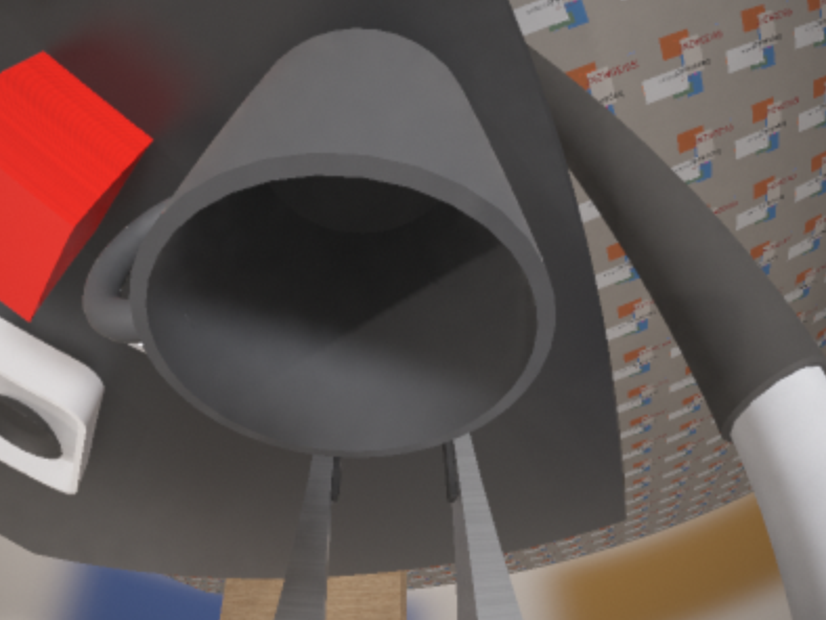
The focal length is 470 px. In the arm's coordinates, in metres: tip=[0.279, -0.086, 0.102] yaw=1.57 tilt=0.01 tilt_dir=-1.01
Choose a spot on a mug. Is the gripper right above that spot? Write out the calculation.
Mug: pixel (338, 260)
Where the gripper would land: (390, 254)
Gap right in the picture ≈ -0.017 m
Gap up in the picture ≈ 0.012 m
Picture right, in the arm's axes = (cos(yaw), sin(yaw)) = (cos(1.57), sin(1.57)) = (0.001, 1.000)
Picture up, in the arm's axes = (-sin(yaw), cos(yaw)) = (-1.000, 0.001)
Move = gap right × picture right + gap up × picture up = -0.017 × (0.001, 1.000) + 0.012 × (-1.000, 0.001) = (-0.012, -0.017) m
Target = tip + move = (0.279, -0.086) + (-0.012, -0.017) = (0.267, -0.103) m
Length of the move = √((-0.012)² + (-0.017)²) = 0.021 m
Lined up (within 0.02 m)? 0.021 ≥ 0.02, so no
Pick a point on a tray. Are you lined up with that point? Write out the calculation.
Tray: pixel (19, 365)
Where the gripper would land: (390, 254)
Gap right in the picture ≈ -0.188 m
Gap up in the picture ≈ -0.070 m
Picture right, in the arm's axes = (cos(yaw), sin(yaw)) = (cos(1.57), sin(1.57)) = (0.001, 1.000)
Picture up, in the arm's axes = (-sin(yaw), cos(yaw)) = (-1.000, 0.001)
Move = gap right × picture right + gap up × picture up = -0.188 × (0.001, 1.000) + (-0.070) × (-1.000, 0.001) = (0.070, -0.188) m
Target = tip + move = (0.279, -0.086) + (0.070, -0.188) = (0.349, -0.274) m
Length of the move = √(0.070² + (-0.188)²) = 0.201 m
Lined up (within 0.02 m)? 0.201 ≥ 0.02, so no
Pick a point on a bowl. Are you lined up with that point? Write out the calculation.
Bowl: pixel (17, 426)
Where the gripper would land: (390, 254)
Gap right in the picture ≈ -0.264 m
Gap up in the picture ≈ -0.174 m
Picture right, in the arm's axes = (cos(yaw), sin(yaw)) = (cos(1.57), sin(1.57)) = (0.001, 1.000)
Picture up, in the arm's axes = (-sin(yaw), cos(yaw)) = (-1.000, 0.001)
Move = gap right × picture right + gap up × picture up = -0.264 × (0.001, 1.000) + (-0.174) × (-1.000, 0.001) = (0.174, -0.264) m
Target = tip + move = (0.279, -0.086) + (0.174, -0.264) = (0.453, -0.350) m
Length of the move = √(0.174² + (-0.264)²) = 0.316 m
Lined up (within 0.02 m)? 0.316 ≥ 0.02, so no
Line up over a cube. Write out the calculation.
Cube: pixel (24, 179)
Where the gripper would land: (390, 254)
Gap right in the picture ≈ -0.096 m
Gap up in the picture ≈ 0.056 m
Picture right, in the arm's axes = (cos(yaw), sin(yaw)) = (cos(1.57), sin(1.57)) = (0.001, 1.000)
Picture up, in the arm's axes = (-sin(yaw), cos(yaw)) = (-1.000, 0.001)
Move = gap right × picture right + gap up × picture up = -0.096 × (0.001, 1.000) + 0.056 × (-1.000, 0.001) = (-0.056, -0.096) m
Target = tip + move = (0.279, -0.086) + (-0.056, -0.096) = (0.223, -0.182) m
Length of the move = √((-0.056)² + (-0.096)²) = 0.111 m
Lined up to begin with (within 0.02 m)? 0.111 ≥ 0.02, so no
